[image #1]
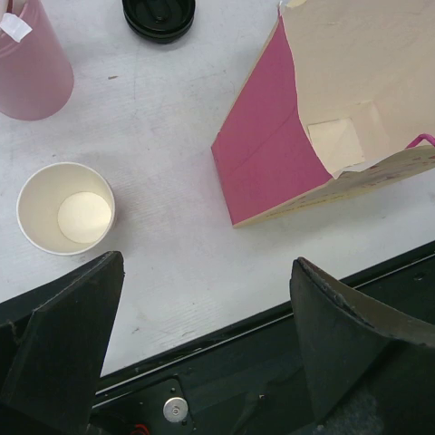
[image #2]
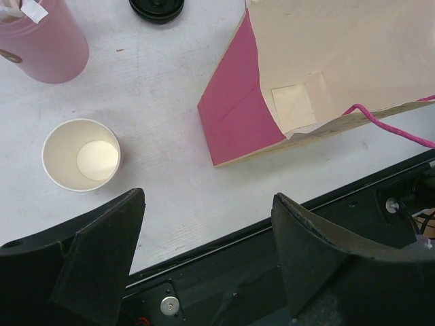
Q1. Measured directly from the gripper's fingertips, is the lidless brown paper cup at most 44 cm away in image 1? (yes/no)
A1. yes

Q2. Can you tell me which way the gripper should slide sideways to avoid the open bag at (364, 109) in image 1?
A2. left

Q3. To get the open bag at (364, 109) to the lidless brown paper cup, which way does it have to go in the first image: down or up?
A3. down

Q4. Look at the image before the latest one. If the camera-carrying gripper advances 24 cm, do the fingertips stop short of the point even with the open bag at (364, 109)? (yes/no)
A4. yes

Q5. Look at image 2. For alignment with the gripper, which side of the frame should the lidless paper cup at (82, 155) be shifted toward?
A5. right

